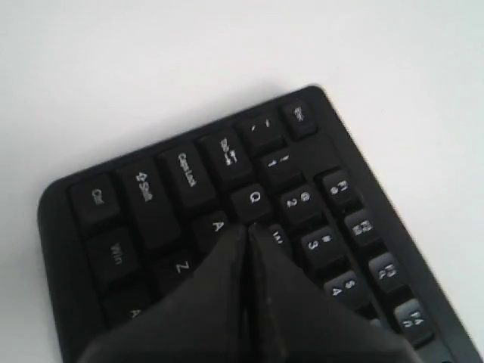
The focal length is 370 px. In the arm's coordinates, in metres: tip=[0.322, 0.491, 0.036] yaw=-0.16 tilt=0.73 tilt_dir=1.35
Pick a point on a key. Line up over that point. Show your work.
Key: at (218, 225)
Where the gripper would land: (236, 281)
Offset right in the picture ≈ -0.009 m
Offset up in the picture ≈ 0.021 m
Picture right, in the arm's axes = (cos(yaw), sin(yaw)) = (cos(-0.16), sin(-0.16)) = (0.987, -0.159)
Picture up, in the arm's axes = (-sin(yaw), cos(yaw)) = (0.159, 0.987)
Move = offset right × picture right + offset up × picture up = -0.009 × (0.987, -0.159) + 0.021 × (0.159, 0.987) = (-0.006, 0.022) m
New position = tip + move = (0.322, 0.491) + (-0.006, 0.022) = (0.316, 0.513) m
Length of the move = √((-0.006)² + 0.022²) = 0.023 m
Lined up before moving (within 0.02 m)? 0.023 ≥ 0.02, so no
